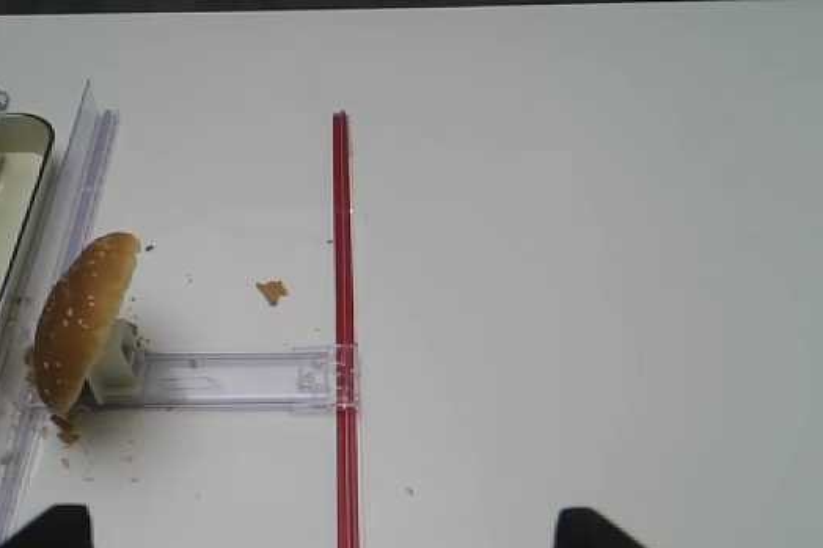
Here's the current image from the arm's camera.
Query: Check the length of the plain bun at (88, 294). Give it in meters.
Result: I'd guess 0.085 meters.
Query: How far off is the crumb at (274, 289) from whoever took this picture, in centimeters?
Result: 44.8 centimeters from the camera.
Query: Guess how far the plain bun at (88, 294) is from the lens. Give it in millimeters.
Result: Its depth is about 338 millimeters.
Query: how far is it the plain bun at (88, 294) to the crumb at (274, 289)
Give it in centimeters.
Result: It's about 13.3 centimeters.
